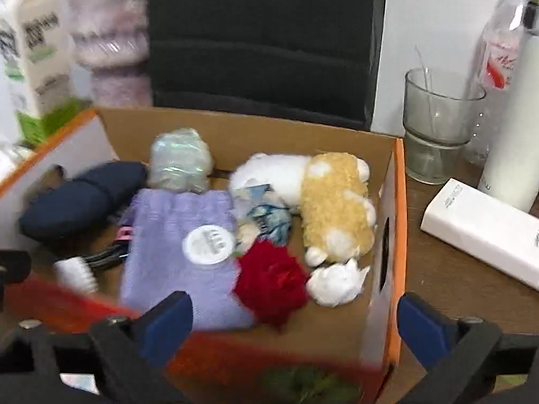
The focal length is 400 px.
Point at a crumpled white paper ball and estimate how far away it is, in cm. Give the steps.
Position in the image: (337, 283)
Endpoints: (335, 264), (344, 304)
Size in the image = √((344 − 335)² + (304 − 264)²) = 41 px
Physical size ≈ 3.0 cm
Distance from the camera = focal length × physical size ÷ size in the image = 400 × 3.0 ÷ 41 = 29.3 cm
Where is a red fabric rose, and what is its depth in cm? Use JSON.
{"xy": [272, 280], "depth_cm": 25.8}
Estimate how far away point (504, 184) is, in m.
0.352
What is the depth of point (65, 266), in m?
0.257
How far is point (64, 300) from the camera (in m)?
0.206
